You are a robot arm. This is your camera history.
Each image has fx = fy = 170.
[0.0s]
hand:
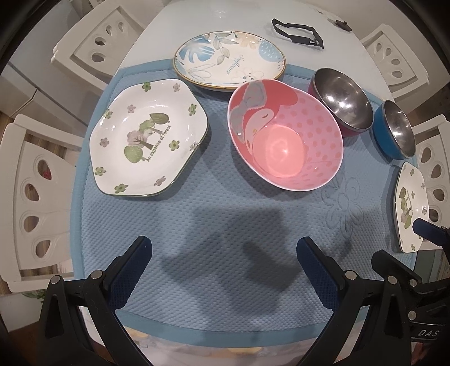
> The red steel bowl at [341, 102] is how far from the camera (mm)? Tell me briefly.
Close to 221 mm.
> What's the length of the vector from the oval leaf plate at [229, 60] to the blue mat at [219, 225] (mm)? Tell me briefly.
Estimated: 299 mm.
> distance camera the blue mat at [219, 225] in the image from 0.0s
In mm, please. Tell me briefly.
It's 215 mm away.
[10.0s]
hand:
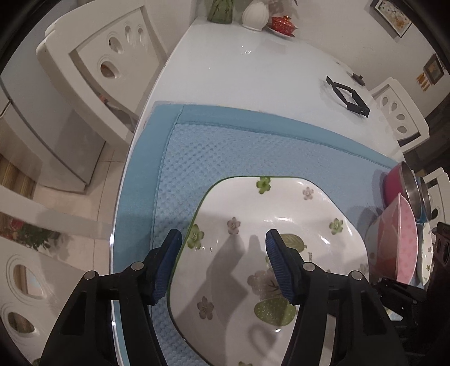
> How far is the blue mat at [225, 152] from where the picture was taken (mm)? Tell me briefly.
Approximately 177 mm.
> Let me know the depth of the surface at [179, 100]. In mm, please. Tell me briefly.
Roughly 206 mm.
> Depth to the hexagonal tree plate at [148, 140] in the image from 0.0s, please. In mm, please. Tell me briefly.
Roughly 230 mm.
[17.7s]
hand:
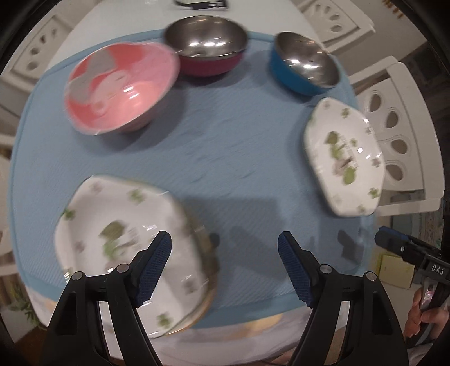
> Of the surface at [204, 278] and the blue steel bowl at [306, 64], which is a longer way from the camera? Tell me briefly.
The blue steel bowl at [306, 64] sits farther back.
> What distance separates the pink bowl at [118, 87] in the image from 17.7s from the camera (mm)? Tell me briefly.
It's roughly 165 mm from the lens.
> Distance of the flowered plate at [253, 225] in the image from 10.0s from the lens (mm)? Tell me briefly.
Its depth is about 142 mm.
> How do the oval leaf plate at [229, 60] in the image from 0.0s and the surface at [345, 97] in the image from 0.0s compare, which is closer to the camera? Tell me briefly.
The surface at [345, 97] in the image from 0.0s.
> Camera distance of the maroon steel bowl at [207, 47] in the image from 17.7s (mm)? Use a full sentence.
The maroon steel bowl at [207, 47] in the image from 17.7s sits about 188 mm away.
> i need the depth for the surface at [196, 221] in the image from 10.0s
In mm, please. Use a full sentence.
The camera is 120 mm from the surface at [196, 221] in the image from 10.0s.
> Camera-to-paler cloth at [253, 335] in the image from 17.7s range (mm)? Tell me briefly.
Estimated at 181 mm.
